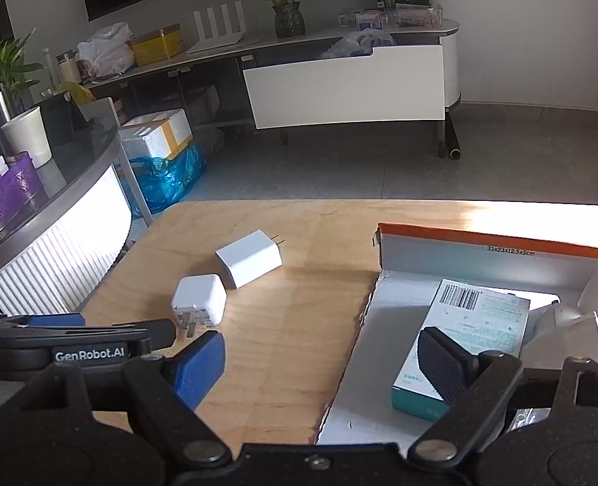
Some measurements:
* **which nearer the spot at pixel [14, 189] or the spot at pixel [27, 54]:** The spot at pixel [14, 189].
* **the spot at pixel [503, 116] camera range:** 4.6 ft.
* **deeper object, the spot at pixel [437, 69] vs the spot at pixel [261, 192]:** The spot at pixel [261, 192].
* **camera depth of the spot at pixel [11, 23]:** 5.3 ft.
* **the spot at pixel [11, 23]–the spot at pixel [27, 54] distance:** 0.9 ft.
* **the spot at pixel [248, 323] camera distance:** 1.1 ft.
